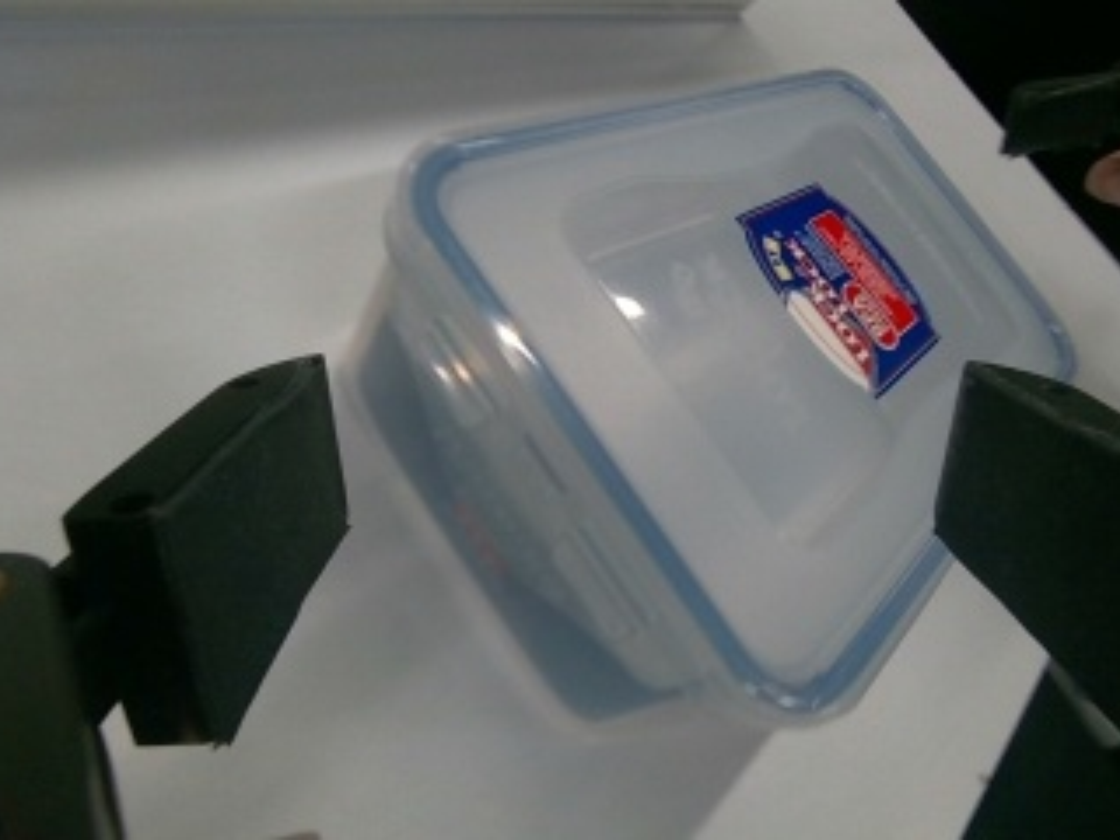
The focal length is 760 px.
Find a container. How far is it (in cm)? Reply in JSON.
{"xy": [691, 383], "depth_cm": 14.0}
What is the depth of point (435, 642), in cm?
16.5
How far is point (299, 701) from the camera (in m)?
0.15
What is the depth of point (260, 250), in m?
0.19
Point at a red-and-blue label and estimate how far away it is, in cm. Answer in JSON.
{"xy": [838, 288], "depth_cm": 17.6}
